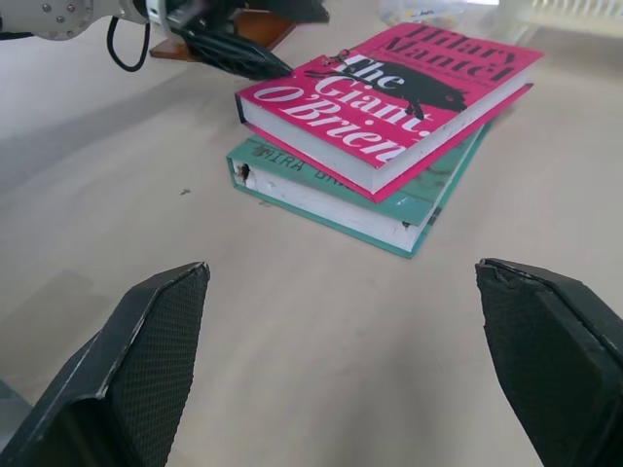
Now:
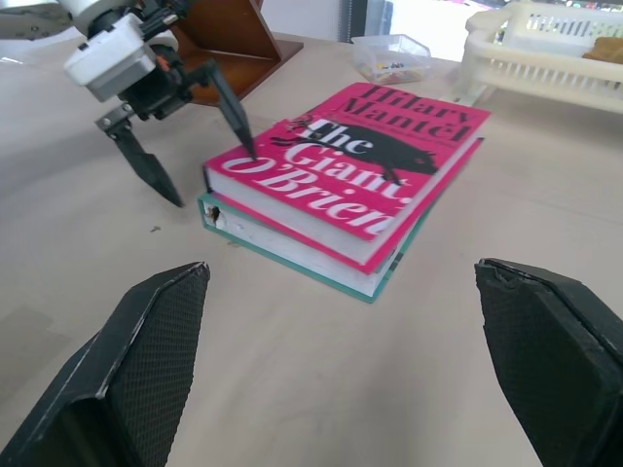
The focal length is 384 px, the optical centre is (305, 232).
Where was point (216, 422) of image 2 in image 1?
[258, 377]
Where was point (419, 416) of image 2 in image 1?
[465, 370]
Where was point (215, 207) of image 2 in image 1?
[245, 165]
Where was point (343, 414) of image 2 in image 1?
[386, 369]
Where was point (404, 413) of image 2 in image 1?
[450, 367]
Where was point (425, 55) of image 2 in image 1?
[459, 2]
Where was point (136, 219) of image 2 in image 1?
[166, 182]
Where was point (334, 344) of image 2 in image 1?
[373, 300]
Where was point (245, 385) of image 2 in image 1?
[285, 341]
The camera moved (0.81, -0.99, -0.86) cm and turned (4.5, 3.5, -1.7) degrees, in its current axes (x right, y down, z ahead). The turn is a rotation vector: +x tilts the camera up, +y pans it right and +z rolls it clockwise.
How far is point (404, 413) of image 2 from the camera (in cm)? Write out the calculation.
Same point in image 1: (450, 367)
Lens distortion: small
Without the rotation = (450, 367) rotated by (-4.5, -3.5, 1.7) degrees = (423, 403)
Parallax in x = 423 - 404 = 19 px
Pixels from centre = 423 - 305 = 118 px
Depth = (focal length * move right - pixels from centre * move ahead) / parallax = (384 * 0.81 - 118 * (-0.86)) / 19 = (311.04 - (-101.48)) / 19 = 412.52 / 19 = 21.7 cm
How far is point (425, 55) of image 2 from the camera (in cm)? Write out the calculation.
Same point in image 1: (459, 2)
Lens distortion: small
Without the rotation = (459, 2) rotated by (-4.5, -3.5, 1.7) degrees = (433, 50)
Parallax in x = 433 - 425 = 8 px, too small to triangulate
Depth by eye ~ 60.4 cm
